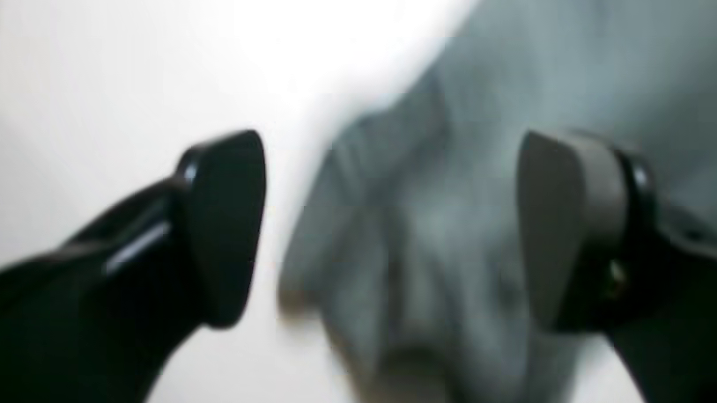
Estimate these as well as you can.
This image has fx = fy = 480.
Along the viewing direction, how far away is point column 146, row 135?
(1) 197mm (2) 283mm
(2)

If you measured from the camera, would point column 225, row 358 or point column 105, row 22 be closer?
(1) point column 225, row 358 (2) point column 105, row 22
(1)

Does the gap between the lens and the table at column 133, row 0 exceed 660mm?
(1) Yes (2) No
(2)

At what distance from the camera does point column 349, row 292 appear?
(1) 134mm (2) 251mm
(2)

does the camera sit more than 100mm from point column 114, row 17
(1) No (2) Yes
(2)

From the camera, how far is point column 315, row 94?
(1) 272mm (2) 159mm
(1)

Point column 222, row 11 is less than 580mm from camera, true?
(1) Yes (2) No
(1)

Could you tell me how far apart the table at column 133, row 0 and point column 114, row 17 really are (millimeters)?
15mm

